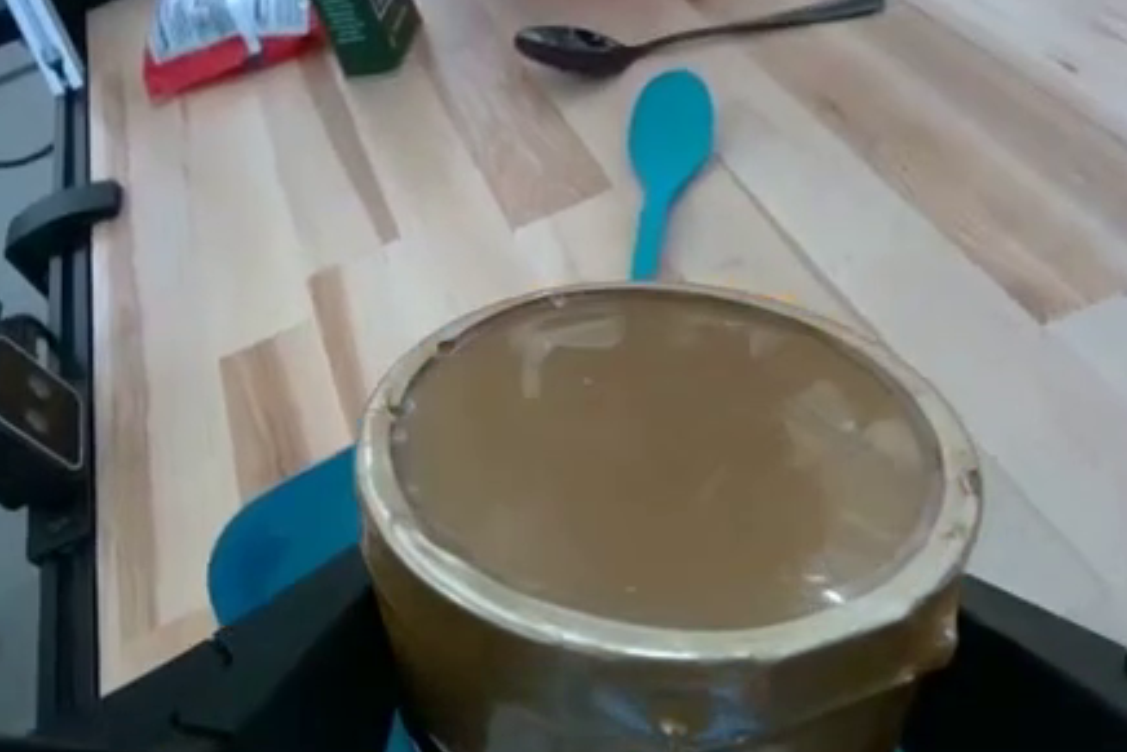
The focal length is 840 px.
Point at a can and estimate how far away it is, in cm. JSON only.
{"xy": [670, 489], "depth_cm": 8.4}
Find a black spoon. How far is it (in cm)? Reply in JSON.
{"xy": [572, 50], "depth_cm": 38.4}
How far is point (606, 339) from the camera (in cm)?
10.2
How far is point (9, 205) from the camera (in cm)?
216.0
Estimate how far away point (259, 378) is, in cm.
32.8
